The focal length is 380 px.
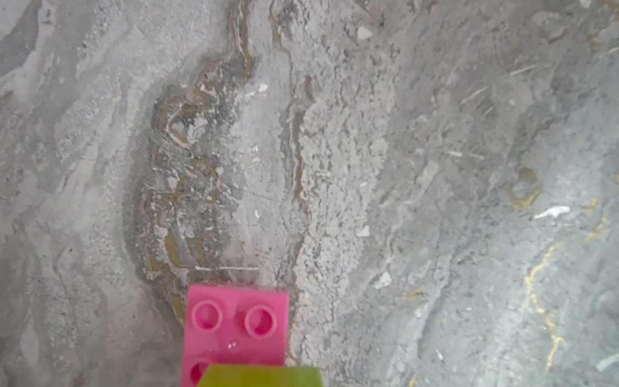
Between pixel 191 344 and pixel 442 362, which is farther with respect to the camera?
pixel 442 362

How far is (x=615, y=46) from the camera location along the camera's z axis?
0.553 ft

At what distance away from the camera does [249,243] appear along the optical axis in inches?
5.98

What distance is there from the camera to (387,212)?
0.513ft

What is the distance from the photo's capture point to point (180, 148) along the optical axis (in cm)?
15.5

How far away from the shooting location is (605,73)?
6.58 inches

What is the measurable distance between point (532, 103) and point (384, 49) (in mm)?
61

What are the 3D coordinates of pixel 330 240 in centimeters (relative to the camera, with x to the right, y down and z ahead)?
(0.7, 1.8, 15.4)

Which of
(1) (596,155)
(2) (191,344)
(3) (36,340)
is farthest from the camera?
(1) (596,155)

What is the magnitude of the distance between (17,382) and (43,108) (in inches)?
4.35

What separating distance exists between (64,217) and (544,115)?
20.0 cm

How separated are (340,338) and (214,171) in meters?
0.08

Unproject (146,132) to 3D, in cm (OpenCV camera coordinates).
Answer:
(-7.1, -2.4, 15.5)

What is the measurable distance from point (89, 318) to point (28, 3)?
0.14 m

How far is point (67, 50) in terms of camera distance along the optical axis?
15.8 centimetres

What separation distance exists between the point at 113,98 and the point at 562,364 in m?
0.20

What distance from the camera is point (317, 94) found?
0.16 m

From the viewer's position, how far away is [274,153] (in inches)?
6.18

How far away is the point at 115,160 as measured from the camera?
153mm

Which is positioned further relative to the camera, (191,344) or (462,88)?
(462,88)

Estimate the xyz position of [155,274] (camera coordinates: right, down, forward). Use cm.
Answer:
(-6.4, 3.2, 14.8)

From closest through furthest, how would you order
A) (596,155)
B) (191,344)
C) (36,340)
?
(191,344) → (36,340) → (596,155)
